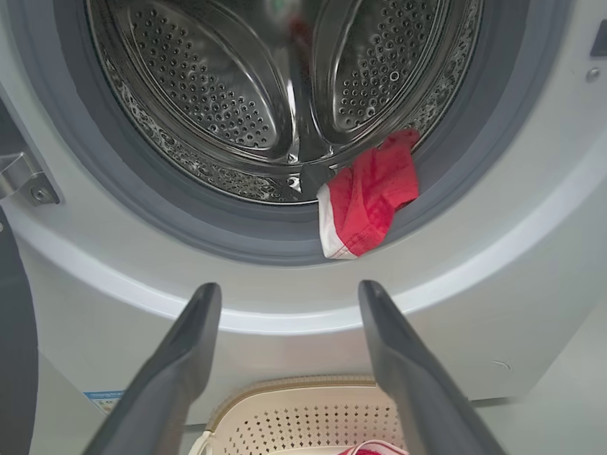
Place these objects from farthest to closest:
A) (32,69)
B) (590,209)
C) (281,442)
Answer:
(281,442) > (590,209) > (32,69)

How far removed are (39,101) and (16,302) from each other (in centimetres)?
13.3

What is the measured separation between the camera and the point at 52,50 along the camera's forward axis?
0.665 ft

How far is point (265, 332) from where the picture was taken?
1.114 ft

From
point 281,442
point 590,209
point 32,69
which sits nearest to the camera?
point 32,69

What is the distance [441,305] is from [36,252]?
0.370 metres

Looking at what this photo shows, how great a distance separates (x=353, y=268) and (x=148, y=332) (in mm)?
205

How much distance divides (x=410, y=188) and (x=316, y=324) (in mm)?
160

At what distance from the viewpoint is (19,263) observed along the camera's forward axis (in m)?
0.219

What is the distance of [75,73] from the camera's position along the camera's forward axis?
220 mm

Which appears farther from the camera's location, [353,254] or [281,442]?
[281,442]

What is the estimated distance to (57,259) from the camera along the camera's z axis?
27.9 centimetres

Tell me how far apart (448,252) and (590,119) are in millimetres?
133

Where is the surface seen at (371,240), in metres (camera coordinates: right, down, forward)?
(0.054, 0.011, 0.280)

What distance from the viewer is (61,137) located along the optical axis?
236 millimetres

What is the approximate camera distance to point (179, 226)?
288 millimetres

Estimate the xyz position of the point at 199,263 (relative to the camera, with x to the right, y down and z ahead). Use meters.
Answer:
(-0.093, 0.033, 0.308)

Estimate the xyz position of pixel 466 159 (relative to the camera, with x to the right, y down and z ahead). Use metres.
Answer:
(0.121, -0.050, 0.270)

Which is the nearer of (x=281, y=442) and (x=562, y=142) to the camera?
(x=562, y=142)

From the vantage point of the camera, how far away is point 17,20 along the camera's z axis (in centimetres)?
19.0

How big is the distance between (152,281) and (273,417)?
0.734 feet

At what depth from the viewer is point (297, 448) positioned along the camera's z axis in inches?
16.02

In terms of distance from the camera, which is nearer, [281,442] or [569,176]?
[569,176]
